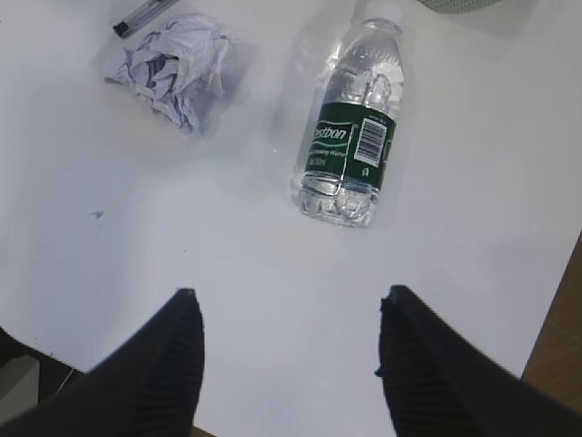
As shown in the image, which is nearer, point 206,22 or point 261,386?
point 206,22

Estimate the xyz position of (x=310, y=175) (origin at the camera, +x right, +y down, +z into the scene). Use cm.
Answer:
(1.4, -3.2, 35.4)

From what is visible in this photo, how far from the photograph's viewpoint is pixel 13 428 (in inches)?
2.59

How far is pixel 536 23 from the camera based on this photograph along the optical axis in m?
0.467

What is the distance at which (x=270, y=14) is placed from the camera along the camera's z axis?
387 millimetres

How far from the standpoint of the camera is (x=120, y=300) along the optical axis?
348 millimetres

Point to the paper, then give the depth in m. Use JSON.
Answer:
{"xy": [170, 67], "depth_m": 0.314}

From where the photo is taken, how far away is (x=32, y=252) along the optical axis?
33.2cm

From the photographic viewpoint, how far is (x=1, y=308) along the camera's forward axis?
1.070 feet

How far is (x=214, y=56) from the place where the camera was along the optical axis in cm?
32.8

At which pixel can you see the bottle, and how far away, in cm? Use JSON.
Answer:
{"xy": [351, 130], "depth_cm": 34.3}

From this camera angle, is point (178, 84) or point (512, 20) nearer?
point (178, 84)

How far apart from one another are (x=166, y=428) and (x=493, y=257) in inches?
16.26

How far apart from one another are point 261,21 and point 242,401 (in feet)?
0.976

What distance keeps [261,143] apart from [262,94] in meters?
0.039

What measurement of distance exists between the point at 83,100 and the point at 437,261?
31.4 centimetres

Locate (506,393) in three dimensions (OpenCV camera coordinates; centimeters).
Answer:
(3.3, 2.6, 7.4)

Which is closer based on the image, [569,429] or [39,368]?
[569,429]

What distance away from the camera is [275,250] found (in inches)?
15.08
